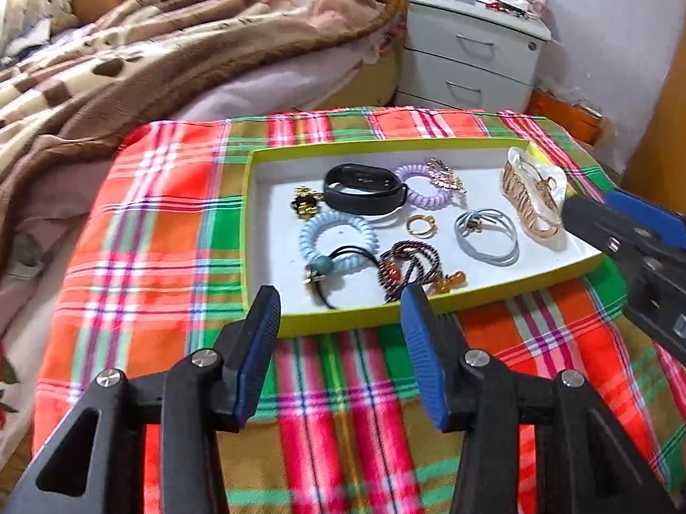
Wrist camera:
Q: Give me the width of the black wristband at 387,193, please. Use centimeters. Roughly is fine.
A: Around 7 cm across.
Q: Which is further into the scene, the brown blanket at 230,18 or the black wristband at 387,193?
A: Looks like the brown blanket.
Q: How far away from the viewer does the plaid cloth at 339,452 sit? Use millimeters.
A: Estimated at 140 mm.
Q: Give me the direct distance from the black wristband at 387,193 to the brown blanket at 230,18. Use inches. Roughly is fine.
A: About 36 in apart.
